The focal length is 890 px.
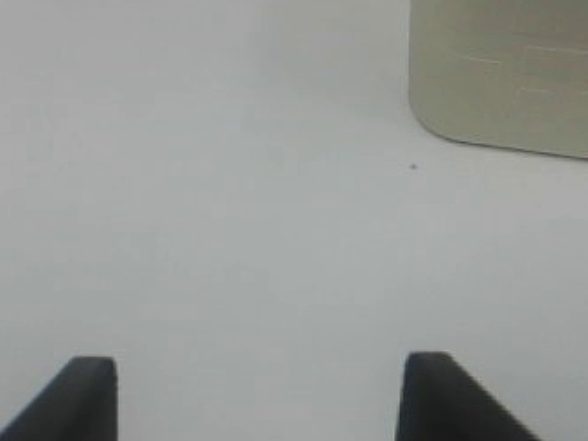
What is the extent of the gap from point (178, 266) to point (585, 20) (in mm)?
210

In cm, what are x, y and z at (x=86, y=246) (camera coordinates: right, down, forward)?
(-9.9, 1.2, 42.7)

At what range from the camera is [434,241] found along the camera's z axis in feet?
1.417

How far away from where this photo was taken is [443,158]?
0.464 metres

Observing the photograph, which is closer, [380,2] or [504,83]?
[504,83]

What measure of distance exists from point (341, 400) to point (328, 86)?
18.7cm

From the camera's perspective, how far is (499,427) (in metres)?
0.098

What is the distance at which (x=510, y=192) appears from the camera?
451mm

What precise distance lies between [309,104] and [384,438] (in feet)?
0.630

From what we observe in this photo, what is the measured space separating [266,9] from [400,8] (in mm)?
80

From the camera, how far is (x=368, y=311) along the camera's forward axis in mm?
408

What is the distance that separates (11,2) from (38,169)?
0.454ft

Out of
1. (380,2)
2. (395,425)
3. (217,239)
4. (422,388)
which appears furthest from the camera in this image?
(380,2)

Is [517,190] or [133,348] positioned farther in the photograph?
[517,190]

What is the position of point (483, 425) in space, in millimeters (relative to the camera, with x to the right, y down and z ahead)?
(20, 22, 98)

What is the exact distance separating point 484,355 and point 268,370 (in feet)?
0.309

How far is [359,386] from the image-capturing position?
386 millimetres

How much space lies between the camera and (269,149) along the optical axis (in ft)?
1.527

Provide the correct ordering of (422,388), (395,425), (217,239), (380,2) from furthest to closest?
(380,2)
(217,239)
(395,425)
(422,388)

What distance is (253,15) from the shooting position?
531 millimetres

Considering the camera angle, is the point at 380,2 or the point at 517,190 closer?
the point at 517,190

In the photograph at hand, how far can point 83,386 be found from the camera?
0.105 m

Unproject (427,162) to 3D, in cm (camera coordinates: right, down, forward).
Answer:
(6.8, -3.0, 46.2)
